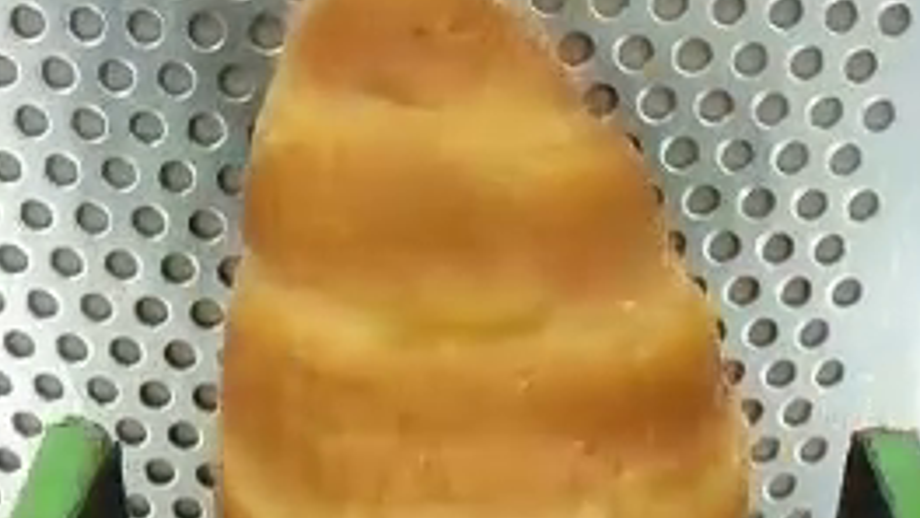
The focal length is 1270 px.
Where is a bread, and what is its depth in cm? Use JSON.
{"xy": [470, 432], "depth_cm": 13.4}
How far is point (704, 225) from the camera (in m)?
0.177
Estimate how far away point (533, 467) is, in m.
0.135
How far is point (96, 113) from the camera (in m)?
0.168
